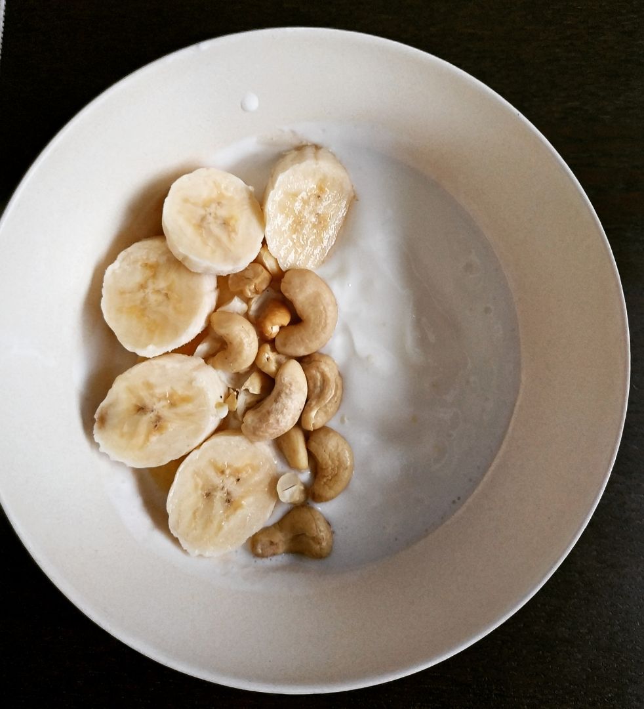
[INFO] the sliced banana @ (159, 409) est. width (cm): 2.6
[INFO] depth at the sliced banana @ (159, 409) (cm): 22.0
